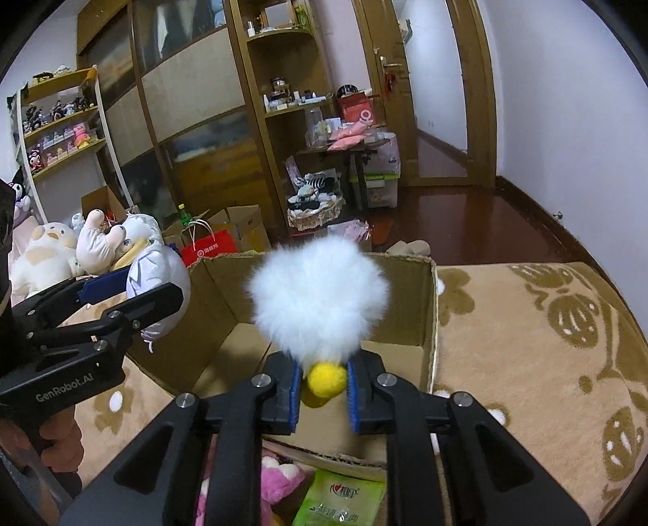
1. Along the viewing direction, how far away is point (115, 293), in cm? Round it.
14 cm.
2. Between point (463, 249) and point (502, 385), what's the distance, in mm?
1067 mm.
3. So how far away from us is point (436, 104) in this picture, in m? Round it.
1.34 m.
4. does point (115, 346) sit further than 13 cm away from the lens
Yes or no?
No.
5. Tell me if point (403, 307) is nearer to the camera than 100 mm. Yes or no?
No.
